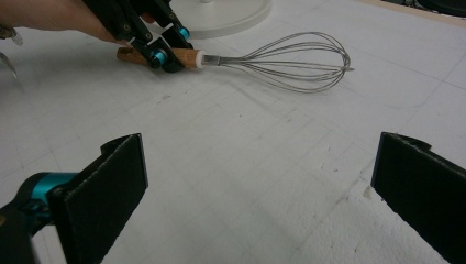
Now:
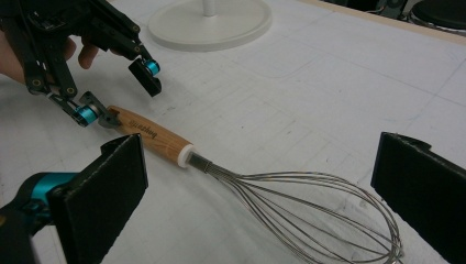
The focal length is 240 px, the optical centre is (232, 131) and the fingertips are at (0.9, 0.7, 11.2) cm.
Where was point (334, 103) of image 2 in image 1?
[336, 90]
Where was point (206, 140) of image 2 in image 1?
[203, 129]
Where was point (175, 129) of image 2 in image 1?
[170, 118]
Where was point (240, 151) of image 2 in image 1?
[238, 140]
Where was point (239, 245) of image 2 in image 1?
[236, 238]
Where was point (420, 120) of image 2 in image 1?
[426, 107]
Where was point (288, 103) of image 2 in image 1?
[288, 91]
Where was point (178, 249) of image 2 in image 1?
[173, 241]
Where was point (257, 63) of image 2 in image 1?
[256, 49]
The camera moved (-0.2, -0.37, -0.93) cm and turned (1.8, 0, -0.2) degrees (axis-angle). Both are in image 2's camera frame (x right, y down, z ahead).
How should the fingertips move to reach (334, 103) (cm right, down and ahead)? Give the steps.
Match in image 1: (336, 90)
Lens distortion: small
With the camera's turn undone = (336, 90) rotated by (-1.8, 0, 0.2) degrees = (336, 98)
Shift in y = 98 - 103 = -5 px, too small to triangulate
Depth by eye ≈ 24.5 cm
Right of the camera = (x - centre x) · depth / focal length = (334 - 232) · 24.5 / 240 = 10.4 cm
Down from the camera = (y - centre y) · depth / focal length = (103 - 131) · 24.5 / 240 = -2.9 cm
Offset = (right, down, depth) - fingertips = (10.4, -2.9, 24.5) - (0.9, 0.7, 11.2) = (9.5, -3.6, 13.3) cm
Is that point where the fingertips would close? no
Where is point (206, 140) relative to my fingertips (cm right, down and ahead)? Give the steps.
Match in image 1: (203, 129)
Lens distortion: small
With the camera's turn undone = (203, 129) rotated by (-1.8, 0, 0.2) degrees = (203, 136)
Shift in y = 136 - 140 = -4 px, too small to triangulate
Depth by eye ≈ 22.2 cm
Right of the camera = (x - centre x) · depth / focal length = (206 - 232) · 22.2 / 240 = -2.4 cm
Down from the camera = (y - centre y) · depth / focal length = (140 - 131) · 22.2 / 240 = 0.8 cm
Offset = (right, down, depth) - fingertips = (-2.4, 0.8, 22.2) - (0.9, 0.7, 11.2) = (-3.3, 0.1, 11.0) cm
Is that point where the fingertips would close? no
